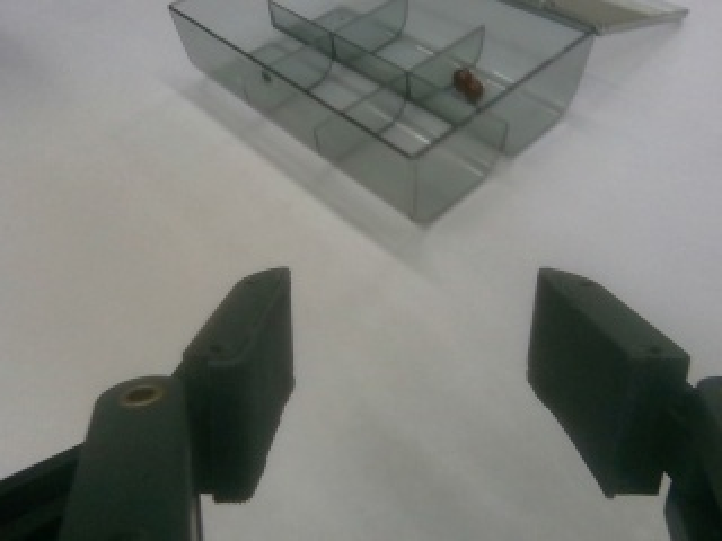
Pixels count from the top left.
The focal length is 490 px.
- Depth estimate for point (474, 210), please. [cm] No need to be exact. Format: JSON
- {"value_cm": 22}
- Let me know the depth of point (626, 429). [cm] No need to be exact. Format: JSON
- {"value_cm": 7}
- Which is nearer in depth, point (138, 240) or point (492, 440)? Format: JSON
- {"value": "point (492, 440)"}
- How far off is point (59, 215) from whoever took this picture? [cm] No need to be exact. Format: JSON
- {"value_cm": 24}
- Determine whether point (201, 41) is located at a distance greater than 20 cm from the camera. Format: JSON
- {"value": true}
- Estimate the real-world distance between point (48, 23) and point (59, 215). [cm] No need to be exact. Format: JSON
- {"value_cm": 22}
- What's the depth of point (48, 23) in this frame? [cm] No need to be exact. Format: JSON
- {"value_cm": 36}
